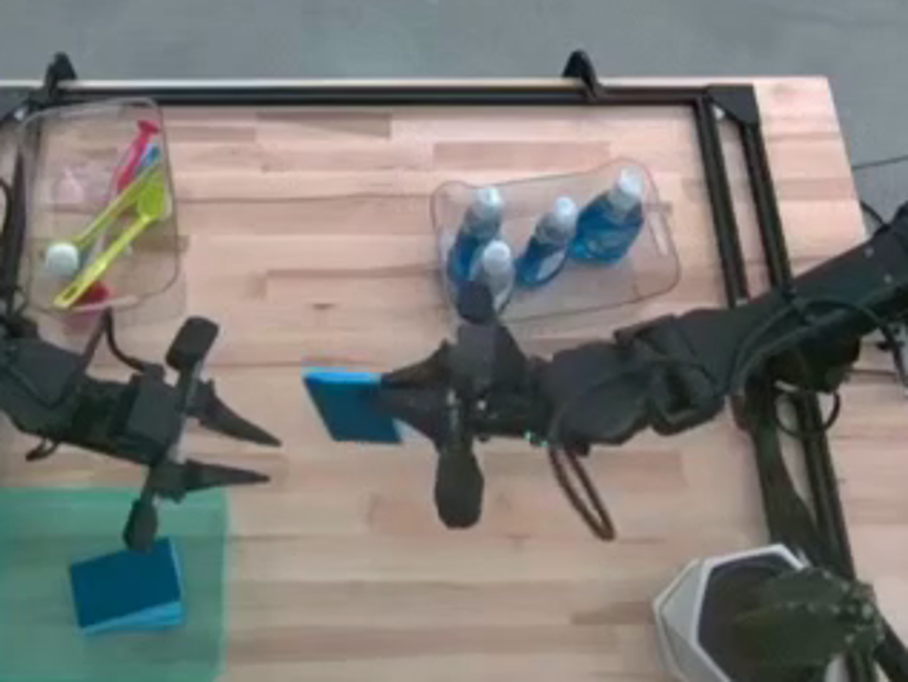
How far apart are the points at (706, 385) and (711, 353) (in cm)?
2.3
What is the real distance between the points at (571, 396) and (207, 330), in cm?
29.4
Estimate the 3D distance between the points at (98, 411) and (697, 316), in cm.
45.6
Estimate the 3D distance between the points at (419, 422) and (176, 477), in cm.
19.2
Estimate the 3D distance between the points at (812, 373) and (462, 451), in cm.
43.1
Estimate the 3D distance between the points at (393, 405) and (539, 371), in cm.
11.6
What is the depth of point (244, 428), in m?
0.726
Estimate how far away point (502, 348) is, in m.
0.653
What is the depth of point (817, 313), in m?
0.647
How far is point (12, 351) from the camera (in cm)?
64.3
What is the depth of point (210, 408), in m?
0.719
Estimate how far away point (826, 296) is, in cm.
64.8
